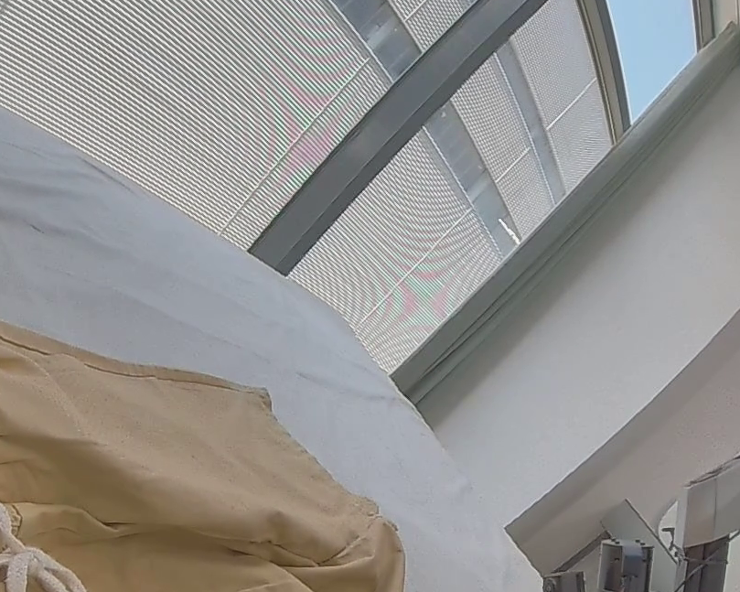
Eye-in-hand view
Q: depth of pixel (1, 92)
Use feet.
A: 3 feet
Q: From where the camera stands, is pixel (114, 184) or pixel (674, 181) closer?
A: pixel (114, 184)
Q: Pixel (13, 457) further away than pixel (413, 247)? Write 1 for yes and 0 for no.
A: 0
